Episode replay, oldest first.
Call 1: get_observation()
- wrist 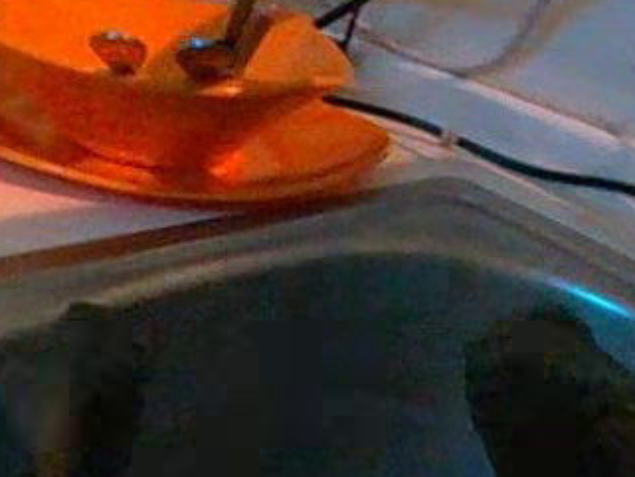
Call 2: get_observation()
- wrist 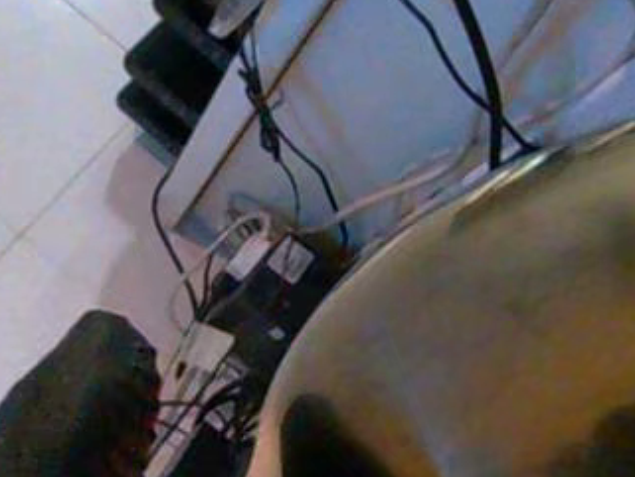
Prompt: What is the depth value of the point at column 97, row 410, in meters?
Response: 0.077 meters

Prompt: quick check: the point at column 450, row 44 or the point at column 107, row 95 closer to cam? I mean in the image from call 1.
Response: the point at column 107, row 95

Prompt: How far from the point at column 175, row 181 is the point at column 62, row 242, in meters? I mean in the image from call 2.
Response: 0.160 meters

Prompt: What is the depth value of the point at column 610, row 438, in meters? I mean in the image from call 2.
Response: 0.072 meters

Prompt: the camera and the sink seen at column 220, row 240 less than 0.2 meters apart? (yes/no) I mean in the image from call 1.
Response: no

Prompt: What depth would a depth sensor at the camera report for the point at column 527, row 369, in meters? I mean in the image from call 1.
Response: 0.086 meters

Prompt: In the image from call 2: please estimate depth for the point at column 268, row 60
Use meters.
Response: 0.593 meters

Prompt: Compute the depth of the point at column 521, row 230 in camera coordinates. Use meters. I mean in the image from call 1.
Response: 0.399 meters

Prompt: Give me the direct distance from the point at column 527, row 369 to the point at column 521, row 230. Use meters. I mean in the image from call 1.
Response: 0.322 meters

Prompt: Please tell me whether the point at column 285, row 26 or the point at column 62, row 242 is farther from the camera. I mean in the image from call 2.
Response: the point at column 62, row 242

